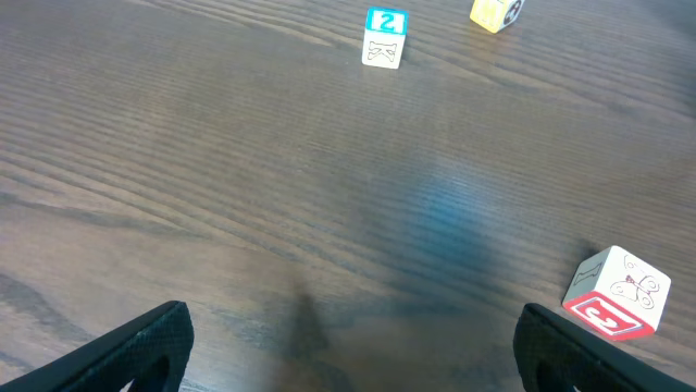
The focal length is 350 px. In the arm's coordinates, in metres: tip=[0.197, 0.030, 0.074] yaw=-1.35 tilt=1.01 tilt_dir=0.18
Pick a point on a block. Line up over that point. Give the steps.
Block: pixel (614, 298)
Where the gripper would land: (336, 361)
Offset right in the picture ~ 0.127 m
Offset up in the picture ~ 0.025 m
Picture right, in the arm's axes = (cos(yaw), sin(yaw)) = (cos(-1.35), sin(-1.35)) = (0.219, -0.976)
Picture up, in the arm's axes = (-sin(yaw), cos(yaw)) = (0.976, 0.219)
Move = offset right * picture right + offset up * picture up = 0.127 * (0.219, -0.976) + 0.025 * (0.976, 0.219) = (0.052, -0.118) m
Target = tip + move = (0.197, 0.030) + (0.052, -0.118) = (0.249, -0.088) m
Distance to move = sqrt(0.052**2 + (-0.118)**2) = 0.129 m
Already lined up (within 0.02 m)? 0.129 >= 0.02, so no
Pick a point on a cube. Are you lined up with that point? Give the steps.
Cube: pixel (492, 20)
Where the gripper would land: (336, 361)
Offset right in the picture ~ 0.126 m
Offset up in the picture ~ 0.268 m
Picture right, in the arm's axes = (cos(yaw), sin(yaw)) = (cos(-1.35), sin(-1.35)) = (0.219, -0.976)
Picture up, in the arm's axes = (-sin(yaw), cos(yaw)) = (0.976, 0.219)
Move = offset right * picture right + offset up * picture up = 0.126 * (0.219, -0.976) + 0.268 * (0.976, 0.219) = (0.289, -0.064) m
Target = tip + move = (0.197, 0.030) + (0.289, -0.064) = (0.486, -0.034) m
Distance to move = sqrt(0.289**2 + (-0.064)**2) = 0.296 m
Lined up (within 0.02 m)? 0.296 >= 0.02, so no
